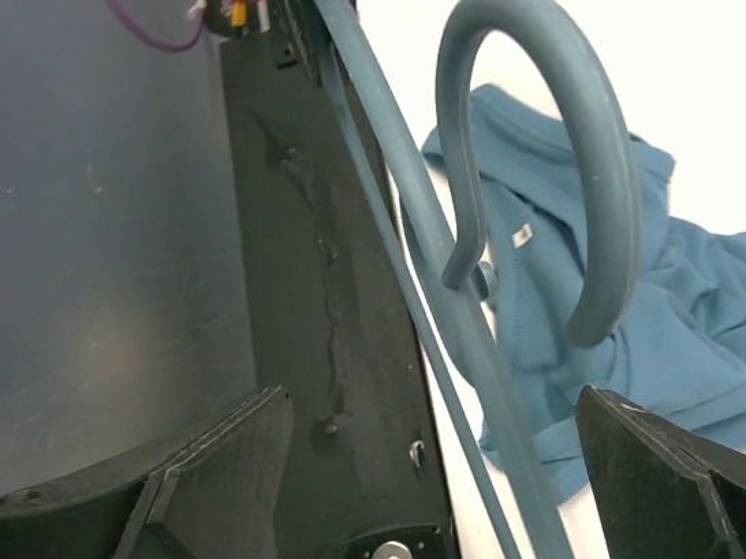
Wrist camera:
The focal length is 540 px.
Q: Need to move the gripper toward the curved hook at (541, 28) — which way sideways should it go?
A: Right.
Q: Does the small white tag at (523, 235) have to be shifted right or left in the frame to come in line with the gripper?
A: Left.
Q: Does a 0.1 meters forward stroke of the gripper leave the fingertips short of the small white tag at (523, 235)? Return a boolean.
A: True
